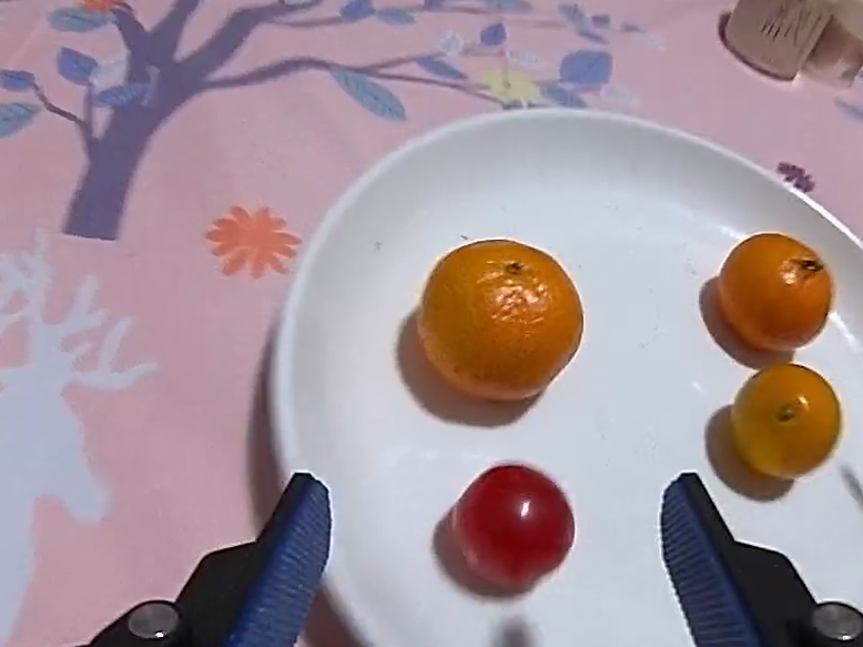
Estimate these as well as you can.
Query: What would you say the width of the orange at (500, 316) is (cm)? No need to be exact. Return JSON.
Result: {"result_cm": 5}
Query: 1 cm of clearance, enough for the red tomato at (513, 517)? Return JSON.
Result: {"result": false}
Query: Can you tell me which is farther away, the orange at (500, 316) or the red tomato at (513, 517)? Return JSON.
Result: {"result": "orange"}
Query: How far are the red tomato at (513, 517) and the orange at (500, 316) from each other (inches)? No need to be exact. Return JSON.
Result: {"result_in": 2}
